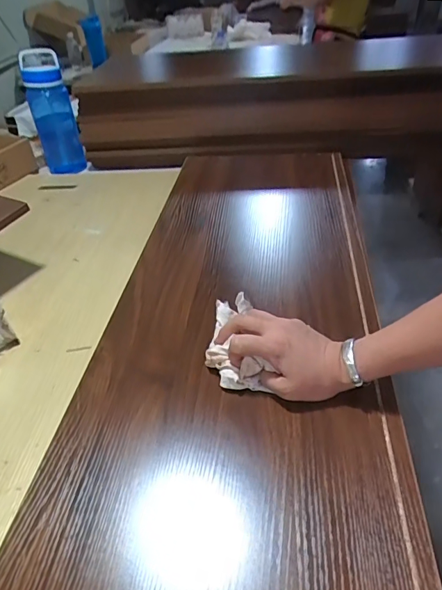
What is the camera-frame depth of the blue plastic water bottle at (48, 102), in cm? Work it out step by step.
Opposite edges: (32, 48), (71, 173)
Actual size across the view ≈ 33.5 cm
Size in pixels = √((71 - 32)² + (173 - 48)²) = 131 px
Focal length ≈ 430 px
Distance from the camera = focal length · actual size / size in pixels = 430 · 33.5 / 131 = 110.0 cm
